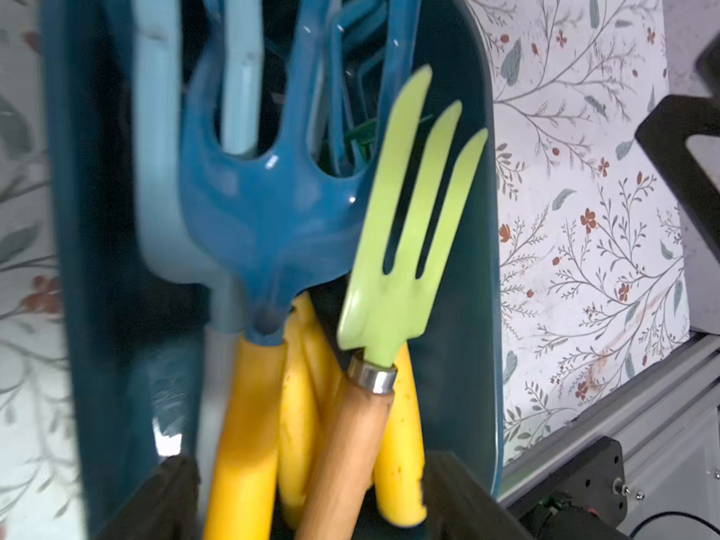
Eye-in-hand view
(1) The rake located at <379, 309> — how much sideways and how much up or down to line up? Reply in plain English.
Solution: I'd say 2.2 cm right and 1.1 cm up.
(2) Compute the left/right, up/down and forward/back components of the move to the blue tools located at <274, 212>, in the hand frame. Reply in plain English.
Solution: It needs 1.5 cm left, 4.7 cm up and 5.4 cm forward.
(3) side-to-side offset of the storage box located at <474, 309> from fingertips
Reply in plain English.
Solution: Around 7.3 cm right.
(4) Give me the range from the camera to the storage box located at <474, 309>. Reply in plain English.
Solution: Around 17.4 cm.
